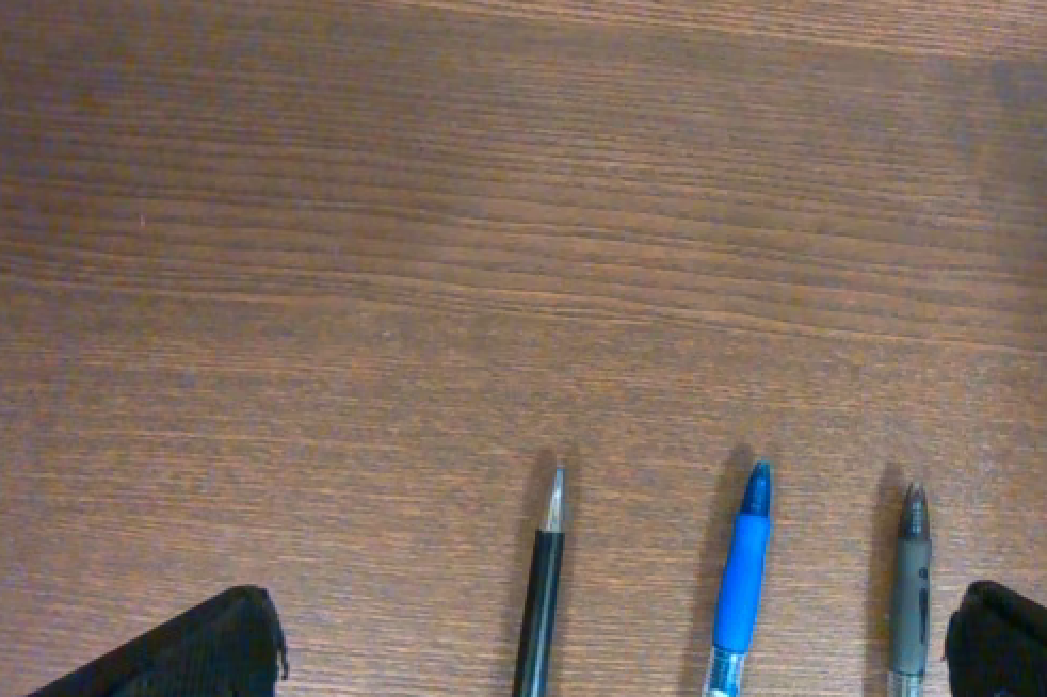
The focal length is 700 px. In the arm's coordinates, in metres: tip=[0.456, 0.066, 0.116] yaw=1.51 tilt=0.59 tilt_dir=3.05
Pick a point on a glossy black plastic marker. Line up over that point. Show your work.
Glossy black plastic marker: pixel (542, 595)
Where the gripper would land: (613, 537)
Gap right in the image ≈ -0.022 m
Gap up in the image ≈ -0.017 m
Image right, in the arm's axes = (cos(yaw), sin(yaw)) = (cos(1.51), sin(1.51)) = (0.061, 0.998)
Image up, in the arm's axes = (-sin(yaw), cos(yaw)) = (-0.998, 0.061)
Move = gap right × image right + gap up × image up = -0.022 × (0.061, 0.998) + (-0.017) × (-0.998, 0.061) = (0.016, -0.023) m
Target = tip + move = (0.456, 0.066) + (0.016, -0.023) = (0.472, 0.043) m
Length of the move = √(0.016² + (-0.023)²) = 0.028 m
Lined up already (within 0.02 m)? 0.028 ≥ 0.02, so no
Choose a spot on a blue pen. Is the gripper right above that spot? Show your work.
Blue pen: pixel (741, 587)
Where the gripper would land: (613, 537)
Gap right in the image ≈ 0.038 m
Gap up in the image ≈ -0.014 m
Image right, in the arm's axes = (cos(yaw), sin(yaw)) = (cos(1.51), sin(1.51)) = (0.061, 0.998)
Image up, in the arm's axes = (-sin(yaw), cos(yaw)) = (-0.998, 0.061)
Move = gap right × image right + gap up × image up = 0.038 × (0.061, 0.998) + (-0.014) × (-0.998, 0.061) = (0.016, 0.037) m
Target = tip + move = (0.456, 0.066) + (0.016, 0.037) = (0.472, 0.103) m
Length of the move = √(0.016² + 0.037²) = 0.040 m
Lined up (within 0.02 m)? 0.040 ≥ 0.02, so no
